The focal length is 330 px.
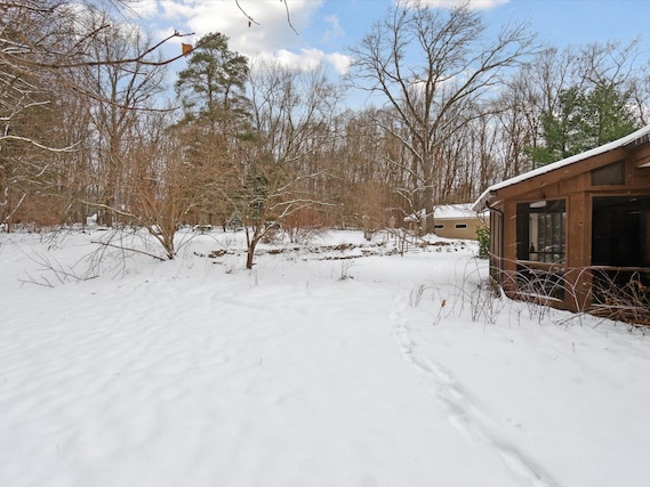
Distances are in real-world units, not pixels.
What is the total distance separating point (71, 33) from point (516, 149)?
28.1m

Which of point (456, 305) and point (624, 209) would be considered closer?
point (456, 305)

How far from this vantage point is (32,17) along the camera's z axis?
12.5ft

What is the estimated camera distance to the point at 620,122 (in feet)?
44.8

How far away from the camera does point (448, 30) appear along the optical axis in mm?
19417

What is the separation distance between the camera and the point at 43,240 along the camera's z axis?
12698 millimetres

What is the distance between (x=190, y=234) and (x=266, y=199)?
7390 mm

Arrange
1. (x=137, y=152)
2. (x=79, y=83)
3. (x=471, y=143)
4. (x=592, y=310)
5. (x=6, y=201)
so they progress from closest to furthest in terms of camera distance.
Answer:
(x=79, y=83)
(x=592, y=310)
(x=137, y=152)
(x=6, y=201)
(x=471, y=143)

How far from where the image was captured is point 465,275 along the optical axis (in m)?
9.46

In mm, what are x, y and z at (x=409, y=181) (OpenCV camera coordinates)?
(6149, -4498, 24245)

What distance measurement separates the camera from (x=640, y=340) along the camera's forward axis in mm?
3857

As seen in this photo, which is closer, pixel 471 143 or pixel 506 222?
pixel 506 222

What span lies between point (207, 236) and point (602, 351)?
13.1 m

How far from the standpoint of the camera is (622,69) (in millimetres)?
18075

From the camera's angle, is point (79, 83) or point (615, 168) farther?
point (615, 168)

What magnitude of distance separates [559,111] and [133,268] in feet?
66.1

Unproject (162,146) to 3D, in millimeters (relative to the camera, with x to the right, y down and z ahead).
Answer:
(-4056, -2429, 8312)

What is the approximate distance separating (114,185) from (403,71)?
18.6 meters

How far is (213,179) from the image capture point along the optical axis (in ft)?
28.7

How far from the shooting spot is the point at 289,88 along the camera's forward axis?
39.6ft

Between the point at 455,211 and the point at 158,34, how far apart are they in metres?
24.4

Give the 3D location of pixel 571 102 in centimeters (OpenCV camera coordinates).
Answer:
(1131, -650, 1529)

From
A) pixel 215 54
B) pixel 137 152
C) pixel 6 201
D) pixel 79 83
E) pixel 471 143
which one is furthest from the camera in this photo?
pixel 471 143
